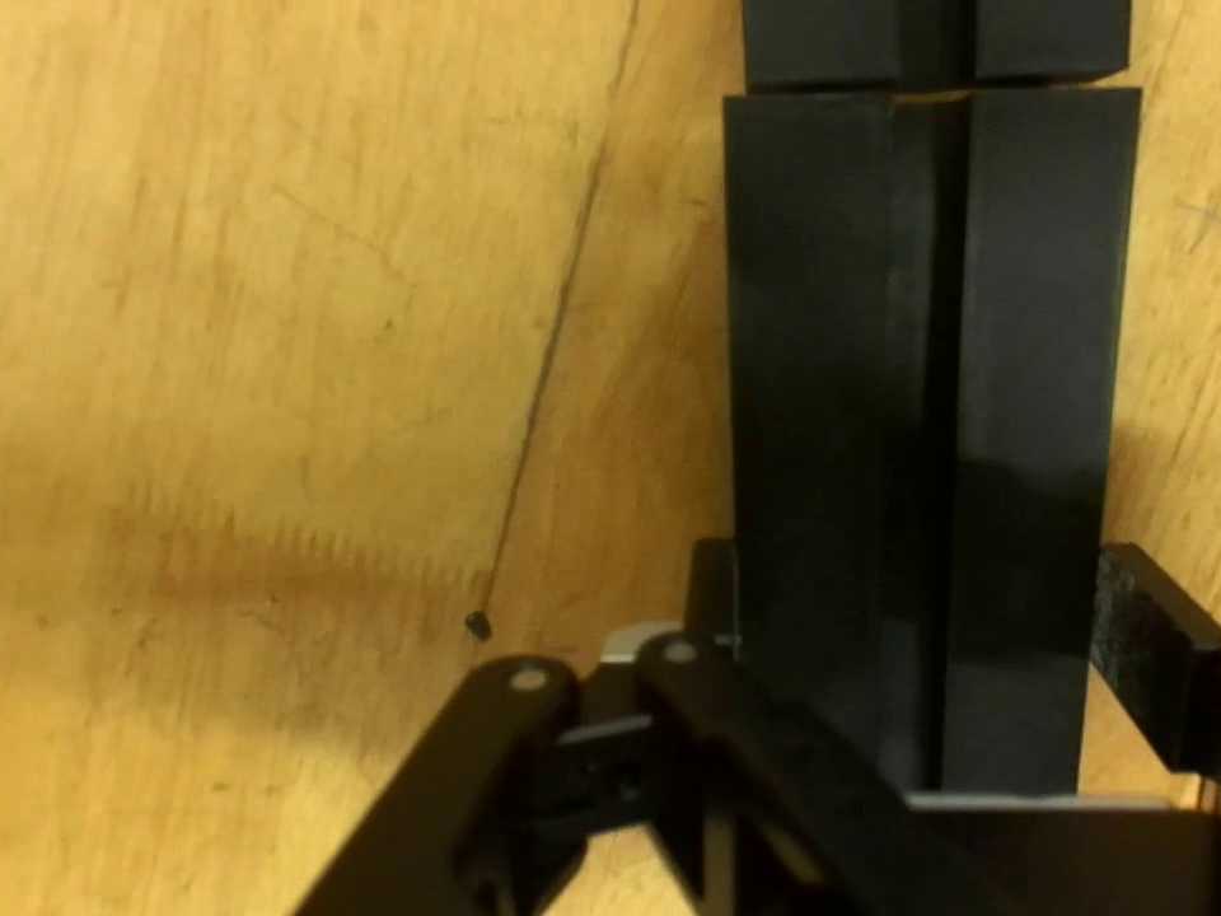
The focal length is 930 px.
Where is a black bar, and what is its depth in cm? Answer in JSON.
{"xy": [1051, 138], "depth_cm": 14.2}
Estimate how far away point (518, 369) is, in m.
0.178
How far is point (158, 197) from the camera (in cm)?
16.9
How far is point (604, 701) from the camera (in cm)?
11.9
